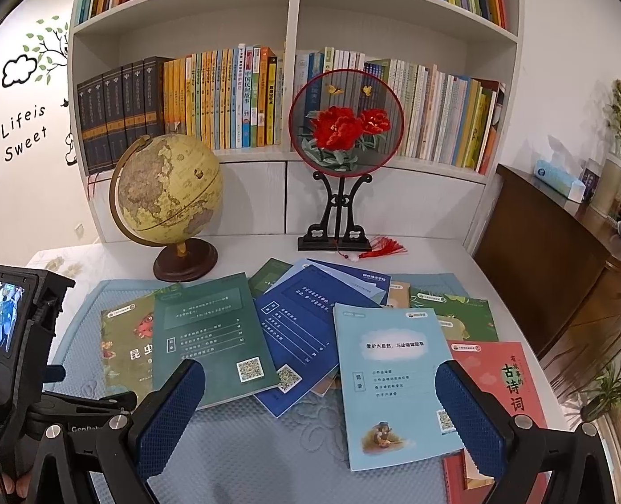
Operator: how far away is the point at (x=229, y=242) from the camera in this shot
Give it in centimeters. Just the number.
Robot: 59.0
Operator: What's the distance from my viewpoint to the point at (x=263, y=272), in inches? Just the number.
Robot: 19.2
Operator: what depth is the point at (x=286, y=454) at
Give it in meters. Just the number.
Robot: 0.240
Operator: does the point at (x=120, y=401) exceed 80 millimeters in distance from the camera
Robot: yes
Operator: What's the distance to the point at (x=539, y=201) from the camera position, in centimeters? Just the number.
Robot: 43.1
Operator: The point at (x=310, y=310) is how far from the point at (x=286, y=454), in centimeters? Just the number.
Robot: 20.5
